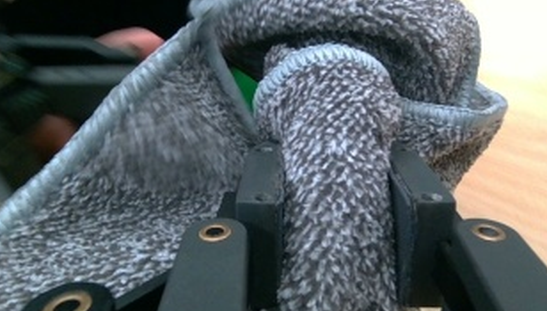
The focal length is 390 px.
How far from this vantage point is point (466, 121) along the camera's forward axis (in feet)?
0.38

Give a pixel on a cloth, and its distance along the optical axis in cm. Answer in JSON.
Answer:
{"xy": [340, 201], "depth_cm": 8.0}

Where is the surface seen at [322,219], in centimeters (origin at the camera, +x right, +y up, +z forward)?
(1.0, -1.3, 7.9)

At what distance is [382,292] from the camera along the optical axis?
78 millimetres

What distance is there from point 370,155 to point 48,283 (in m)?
0.08

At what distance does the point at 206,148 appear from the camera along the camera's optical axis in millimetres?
118

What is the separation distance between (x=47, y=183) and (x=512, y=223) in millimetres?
221

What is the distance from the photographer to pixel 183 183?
11.5 cm

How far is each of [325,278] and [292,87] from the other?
0.155 feet

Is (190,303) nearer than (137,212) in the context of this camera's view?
Yes

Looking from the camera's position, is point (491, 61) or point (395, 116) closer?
point (395, 116)

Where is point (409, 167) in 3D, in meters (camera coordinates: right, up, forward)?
(0.031, -0.003, 0.086)

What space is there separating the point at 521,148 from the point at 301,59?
21.1 centimetres

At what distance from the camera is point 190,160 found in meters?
0.12

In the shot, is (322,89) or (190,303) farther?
(322,89)

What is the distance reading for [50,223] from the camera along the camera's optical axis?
0.10 meters

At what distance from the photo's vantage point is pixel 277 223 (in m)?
0.07

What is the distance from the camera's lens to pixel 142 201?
0.11m
